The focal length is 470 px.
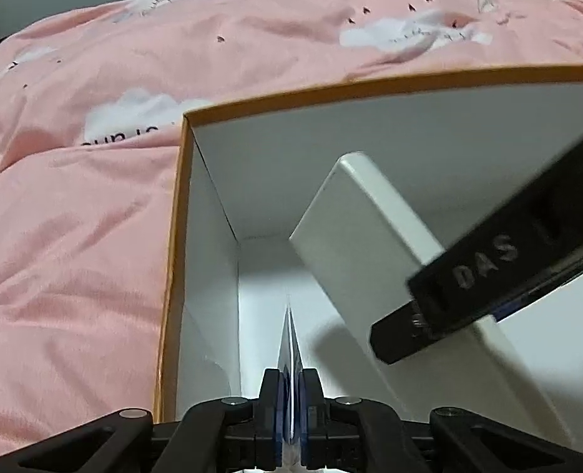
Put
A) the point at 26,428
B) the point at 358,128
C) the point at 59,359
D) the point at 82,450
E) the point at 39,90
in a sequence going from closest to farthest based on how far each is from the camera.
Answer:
1. the point at 82,450
2. the point at 26,428
3. the point at 59,359
4. the point at 358,128
5. the point at 39,90

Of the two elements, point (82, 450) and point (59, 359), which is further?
point (59, 359)

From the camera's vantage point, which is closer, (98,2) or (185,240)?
(185,240)

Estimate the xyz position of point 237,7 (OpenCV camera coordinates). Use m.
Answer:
(-0.068, -0.293, 0.541)

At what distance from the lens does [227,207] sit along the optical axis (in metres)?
0.30

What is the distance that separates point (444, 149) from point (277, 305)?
15.0 cm

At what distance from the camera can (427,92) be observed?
25.8 cm

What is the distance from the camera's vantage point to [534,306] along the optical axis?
0.866 feet

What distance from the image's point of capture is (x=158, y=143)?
40.4 cm

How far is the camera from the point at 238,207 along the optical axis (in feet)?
1.00

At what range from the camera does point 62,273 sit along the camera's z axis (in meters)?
0.27

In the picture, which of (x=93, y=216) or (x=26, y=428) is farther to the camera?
(x=93, y=216)

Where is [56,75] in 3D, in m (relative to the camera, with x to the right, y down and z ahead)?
(-0.251, -0.178, 0.435)

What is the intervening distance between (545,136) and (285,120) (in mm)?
175

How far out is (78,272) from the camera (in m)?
0.27

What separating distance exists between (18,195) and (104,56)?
19.8cm

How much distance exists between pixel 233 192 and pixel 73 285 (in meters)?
0.12

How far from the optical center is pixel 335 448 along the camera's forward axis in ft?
0.30

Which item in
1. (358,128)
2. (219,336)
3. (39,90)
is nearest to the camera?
(219,336)

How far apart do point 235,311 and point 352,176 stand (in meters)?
0.14

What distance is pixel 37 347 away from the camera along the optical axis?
20.6 cm

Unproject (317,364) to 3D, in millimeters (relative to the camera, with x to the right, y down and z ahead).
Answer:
(15, 75, 264)

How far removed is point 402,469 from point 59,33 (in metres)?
1.08
